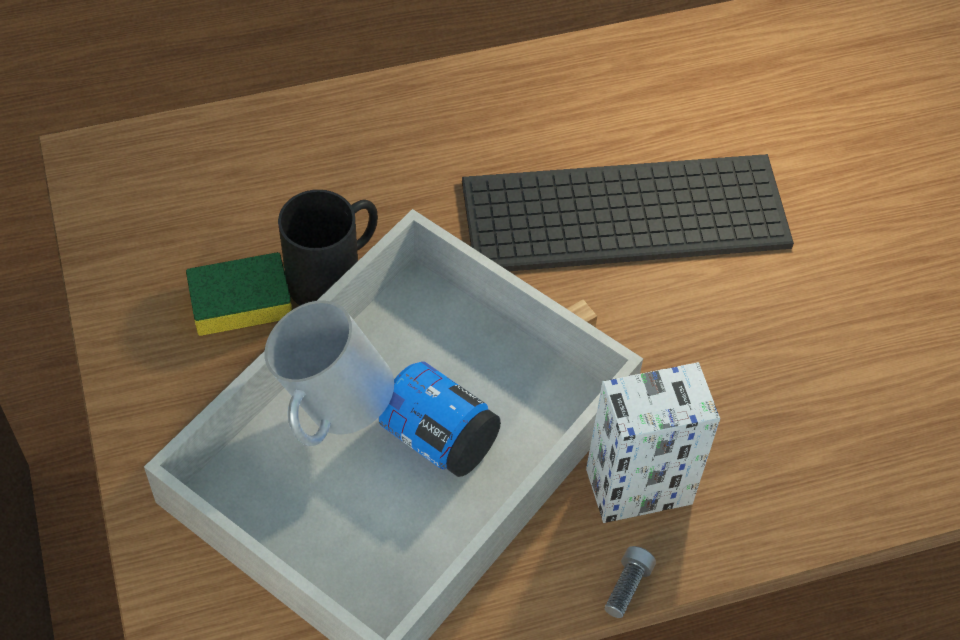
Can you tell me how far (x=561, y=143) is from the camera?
5.746ft

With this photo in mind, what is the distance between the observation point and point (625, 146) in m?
1.75

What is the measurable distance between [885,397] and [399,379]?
51.6 cm

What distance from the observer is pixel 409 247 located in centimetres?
161.8

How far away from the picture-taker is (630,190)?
1693mm

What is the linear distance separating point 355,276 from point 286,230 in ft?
0.31

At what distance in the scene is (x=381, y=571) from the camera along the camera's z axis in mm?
1440

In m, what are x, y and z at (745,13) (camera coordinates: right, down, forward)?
(0.334, -0.386, 1.879)

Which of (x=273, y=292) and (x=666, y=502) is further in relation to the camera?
(x=273, y=292)

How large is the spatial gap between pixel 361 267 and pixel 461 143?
268 mm

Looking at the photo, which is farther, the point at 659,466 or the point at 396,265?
the point at 396,265

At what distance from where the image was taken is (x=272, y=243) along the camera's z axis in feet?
5.44

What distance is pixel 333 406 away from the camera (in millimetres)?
1418

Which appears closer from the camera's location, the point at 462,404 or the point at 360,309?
the point at 462,404

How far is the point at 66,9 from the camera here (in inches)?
113.24

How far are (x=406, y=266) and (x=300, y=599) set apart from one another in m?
0.42

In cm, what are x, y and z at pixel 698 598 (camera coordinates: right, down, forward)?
(21.0, 26.8, 143.7)
